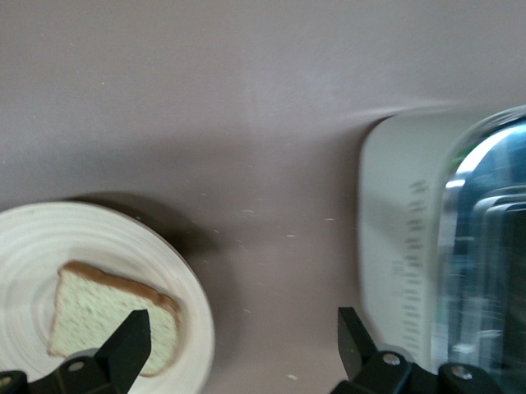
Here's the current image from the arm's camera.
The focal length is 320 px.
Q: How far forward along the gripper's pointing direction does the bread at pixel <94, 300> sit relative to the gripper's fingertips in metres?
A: Roughly 0.176 meters.
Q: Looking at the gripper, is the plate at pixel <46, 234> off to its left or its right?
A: Left.
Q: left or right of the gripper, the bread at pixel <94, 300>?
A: Left.
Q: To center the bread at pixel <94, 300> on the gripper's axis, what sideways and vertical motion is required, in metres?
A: 0.175 meters left; 0.072 meters down.
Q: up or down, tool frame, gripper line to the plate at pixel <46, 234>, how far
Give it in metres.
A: 0.002 meters up.
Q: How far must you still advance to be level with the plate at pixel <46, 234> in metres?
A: Roughly 0.172 meters.
